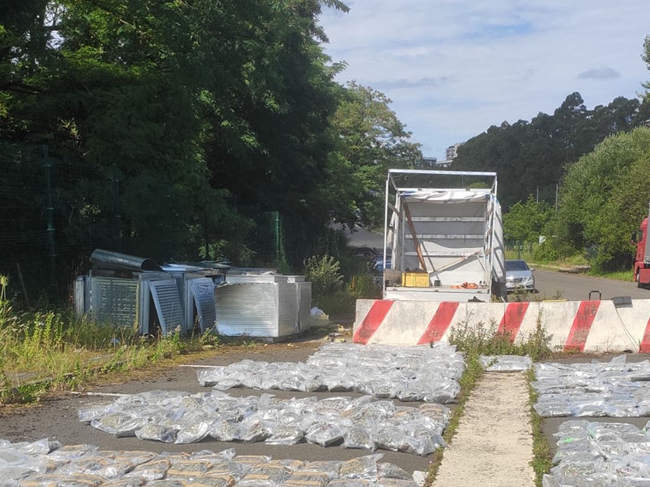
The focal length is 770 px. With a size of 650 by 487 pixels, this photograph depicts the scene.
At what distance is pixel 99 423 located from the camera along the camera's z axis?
710 cm

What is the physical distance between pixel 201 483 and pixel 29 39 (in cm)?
1123

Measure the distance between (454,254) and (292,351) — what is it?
6127 mm

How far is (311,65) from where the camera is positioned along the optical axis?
2379 cm

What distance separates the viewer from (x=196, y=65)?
49.7ft

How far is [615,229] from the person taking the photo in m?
43.5

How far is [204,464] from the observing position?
227 inches

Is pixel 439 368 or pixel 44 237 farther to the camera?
pixel 44 237

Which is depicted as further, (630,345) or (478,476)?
(630,345)

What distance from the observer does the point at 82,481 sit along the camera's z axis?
5266 mm

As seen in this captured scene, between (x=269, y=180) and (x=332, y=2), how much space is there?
11.7 metres

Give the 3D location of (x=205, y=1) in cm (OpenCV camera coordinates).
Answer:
(-241, -488, 1572)

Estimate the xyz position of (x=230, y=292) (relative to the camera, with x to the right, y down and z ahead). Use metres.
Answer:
(-1.60, 0.84, 12.96)

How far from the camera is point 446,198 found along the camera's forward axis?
644 inches

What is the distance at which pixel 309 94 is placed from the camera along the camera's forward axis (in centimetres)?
2326

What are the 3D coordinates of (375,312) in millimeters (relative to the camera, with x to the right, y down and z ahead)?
(808, 1102, 12250)

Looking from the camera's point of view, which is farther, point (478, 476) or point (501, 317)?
point (501, 317)

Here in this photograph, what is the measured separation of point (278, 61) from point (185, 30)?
5984 millimetres

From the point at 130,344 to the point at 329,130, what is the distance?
15.9 m

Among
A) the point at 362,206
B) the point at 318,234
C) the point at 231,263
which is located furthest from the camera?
the point at 362,206

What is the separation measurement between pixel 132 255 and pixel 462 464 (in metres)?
9.43

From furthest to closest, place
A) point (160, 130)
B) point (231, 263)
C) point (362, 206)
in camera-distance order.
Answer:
point (362, 206) → point (231, 263) → point (160, 130)

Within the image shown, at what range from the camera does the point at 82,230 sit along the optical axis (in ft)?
44.5
